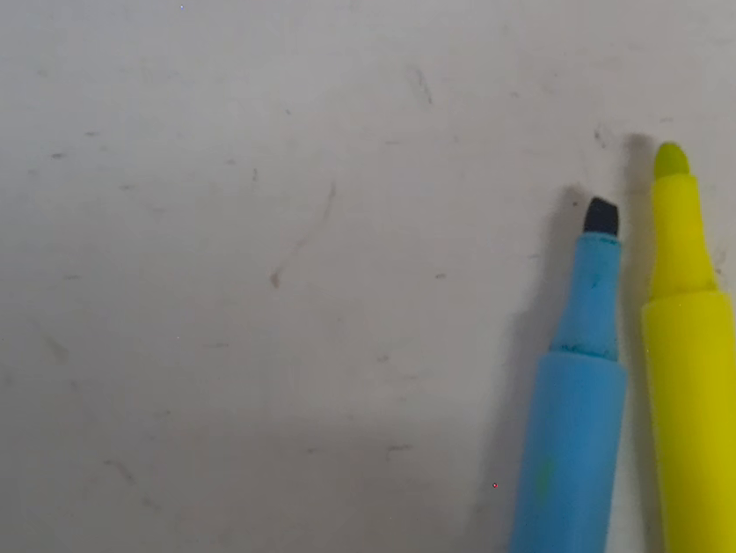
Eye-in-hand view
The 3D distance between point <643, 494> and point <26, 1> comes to 135 millimetres.
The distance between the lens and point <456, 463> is 98 millimetres.
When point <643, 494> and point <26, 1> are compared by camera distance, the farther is point <26, 1>.
